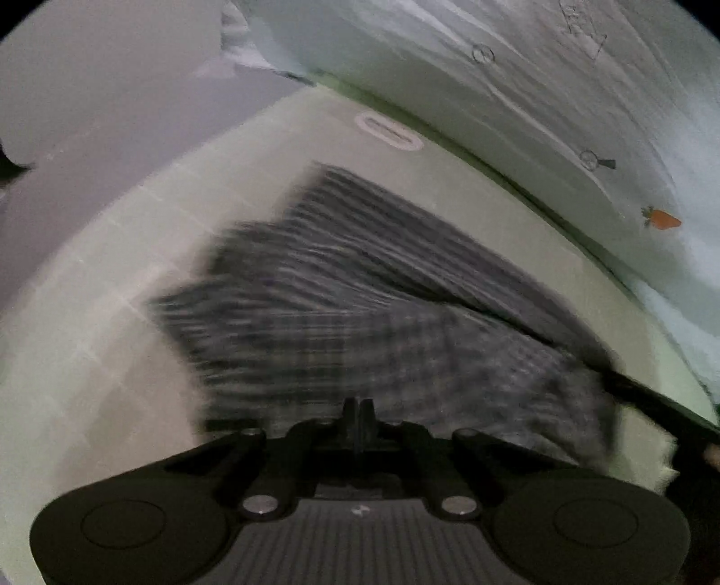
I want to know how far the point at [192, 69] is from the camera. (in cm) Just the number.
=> 35
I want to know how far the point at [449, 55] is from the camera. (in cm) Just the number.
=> 31
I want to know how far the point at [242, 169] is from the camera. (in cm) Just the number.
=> 31
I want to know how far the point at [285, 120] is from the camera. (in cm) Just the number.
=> 37
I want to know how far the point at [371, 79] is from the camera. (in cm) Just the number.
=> 38
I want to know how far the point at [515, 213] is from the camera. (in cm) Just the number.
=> 42
